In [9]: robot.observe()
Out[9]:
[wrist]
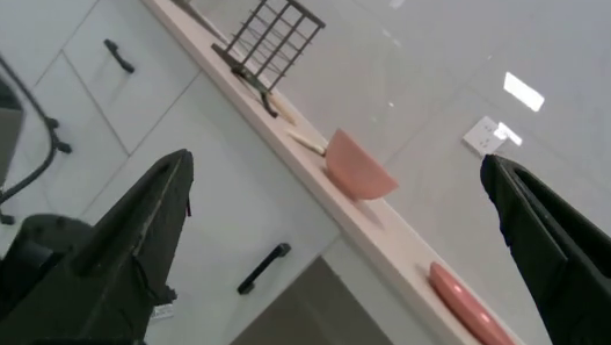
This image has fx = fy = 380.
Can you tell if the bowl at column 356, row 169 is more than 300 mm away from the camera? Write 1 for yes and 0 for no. 1
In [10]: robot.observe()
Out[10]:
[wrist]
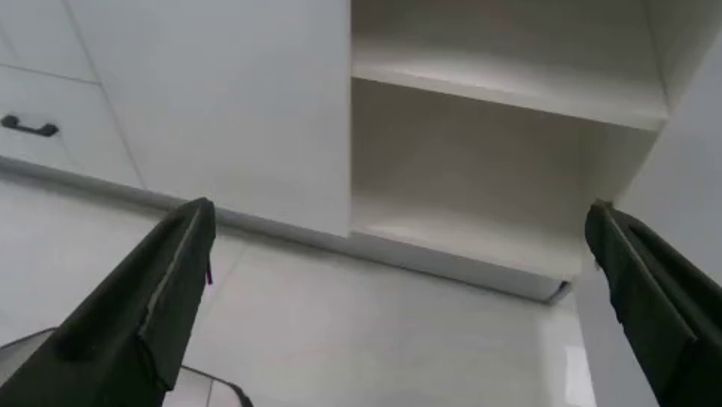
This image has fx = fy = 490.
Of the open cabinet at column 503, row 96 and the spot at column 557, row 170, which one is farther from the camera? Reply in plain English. Checking the spot at column 557, row 170 against the open cabinet at column 503, row 96, the farther from the camera turns out to be the spot at column 557, row 170.
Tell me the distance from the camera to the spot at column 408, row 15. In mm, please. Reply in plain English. Looking through the camera, the spot at column 408, row 15 is about 712 mm away.
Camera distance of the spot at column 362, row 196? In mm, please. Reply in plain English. The estimated depth of the spot at column 362, row 196 from the camera is 872 mm.
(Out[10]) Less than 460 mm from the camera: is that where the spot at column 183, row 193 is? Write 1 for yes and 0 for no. 0
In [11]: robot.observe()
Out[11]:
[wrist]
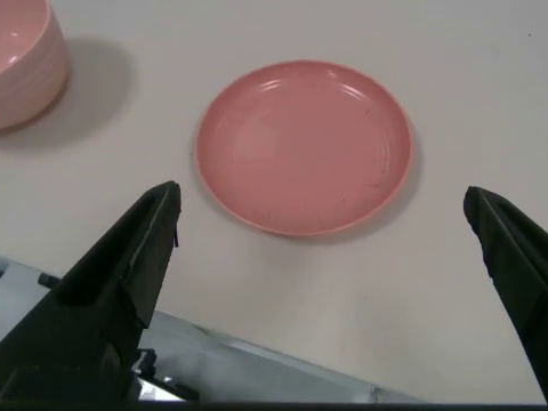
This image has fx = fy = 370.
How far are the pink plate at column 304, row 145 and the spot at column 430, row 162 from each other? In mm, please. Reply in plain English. Measured point to point, the pink plate at column 304, row 145 and the spot at column 430, row 162 are 118 mm apart.
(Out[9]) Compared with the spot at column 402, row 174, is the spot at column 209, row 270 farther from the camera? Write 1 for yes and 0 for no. 0
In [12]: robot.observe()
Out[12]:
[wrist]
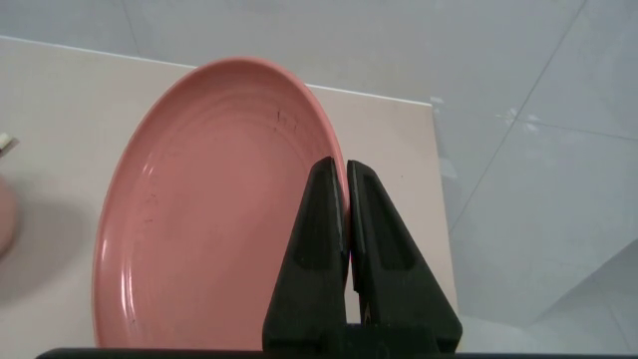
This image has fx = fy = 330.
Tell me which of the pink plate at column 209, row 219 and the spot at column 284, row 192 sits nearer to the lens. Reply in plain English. Between the pink plate at column 209, row 219 and the spot at column 284, row 192, the lens is nearest to the spot at column 284, row 192.
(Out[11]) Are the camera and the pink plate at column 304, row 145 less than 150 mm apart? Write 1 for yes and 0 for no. 0
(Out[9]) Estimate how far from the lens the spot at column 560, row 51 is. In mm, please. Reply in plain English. The spot at column 560, row 51 is at a depth of 972 mm.
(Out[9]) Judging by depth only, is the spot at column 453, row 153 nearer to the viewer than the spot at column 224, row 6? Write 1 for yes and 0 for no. 1
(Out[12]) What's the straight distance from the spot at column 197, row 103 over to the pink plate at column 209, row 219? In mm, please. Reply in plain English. The vector from the spot at column 197, row 103 to the pink plate at column 209, row 219 has a length of 71 mm.
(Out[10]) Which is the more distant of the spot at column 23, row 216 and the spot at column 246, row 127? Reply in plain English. Measured from the camera, the farther of the spot at column 23, row 216 and the spot at column 246, row 127 is the spot at column 23, row 216.
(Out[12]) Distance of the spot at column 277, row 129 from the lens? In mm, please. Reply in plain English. Measured from the camera, the spot at column 277, row 129 is 165 mm away.
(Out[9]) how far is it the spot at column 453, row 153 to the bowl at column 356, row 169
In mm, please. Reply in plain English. Between the spot at column 453, row 153 and the bowl at column 356, row 169, the distance is 568 mm.
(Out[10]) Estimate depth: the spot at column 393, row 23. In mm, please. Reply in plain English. The z-distance from the camera to the spot at column 393, row 23 is 696 mm.
